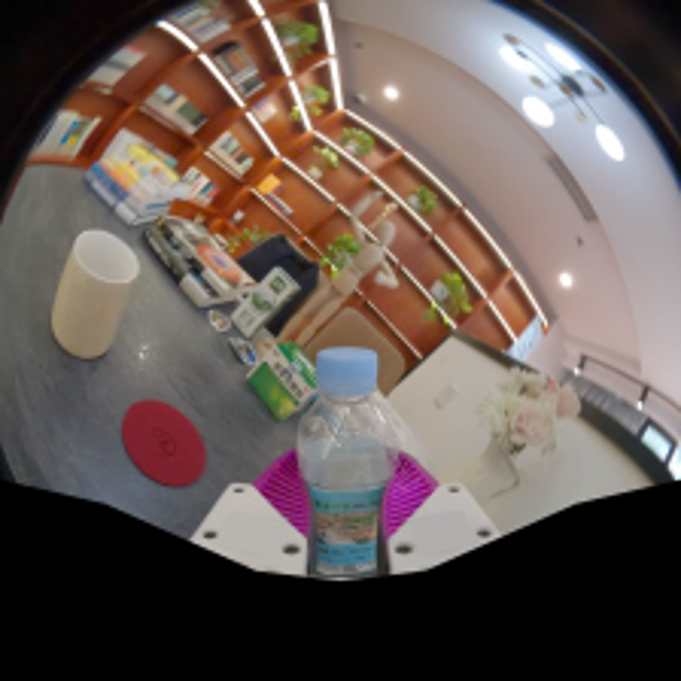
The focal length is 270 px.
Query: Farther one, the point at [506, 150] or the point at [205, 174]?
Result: the point at [205, 174]
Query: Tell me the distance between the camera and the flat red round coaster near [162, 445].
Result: 0.18 m
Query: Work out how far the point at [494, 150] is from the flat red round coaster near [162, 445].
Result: 2.25 m
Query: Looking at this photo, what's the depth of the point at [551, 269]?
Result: 1.73 m
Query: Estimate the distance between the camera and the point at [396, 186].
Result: 2.17 m
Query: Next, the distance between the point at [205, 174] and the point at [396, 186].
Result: 1.76 m
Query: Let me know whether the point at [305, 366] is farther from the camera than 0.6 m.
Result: nope
